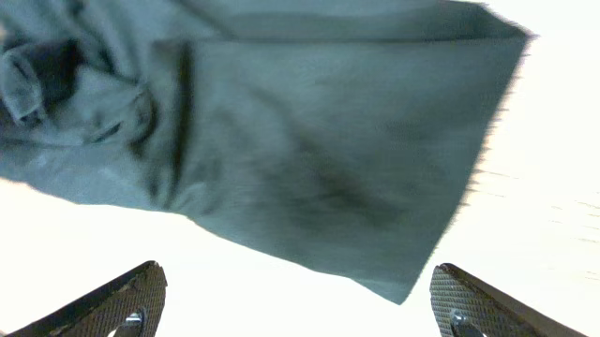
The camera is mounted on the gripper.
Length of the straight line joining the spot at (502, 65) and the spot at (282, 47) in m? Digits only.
0.122

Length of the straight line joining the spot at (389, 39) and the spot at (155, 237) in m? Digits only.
0.270

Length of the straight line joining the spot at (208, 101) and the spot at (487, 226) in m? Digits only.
0.201

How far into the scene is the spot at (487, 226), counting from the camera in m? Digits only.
0.182

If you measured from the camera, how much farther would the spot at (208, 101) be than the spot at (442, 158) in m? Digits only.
0.044

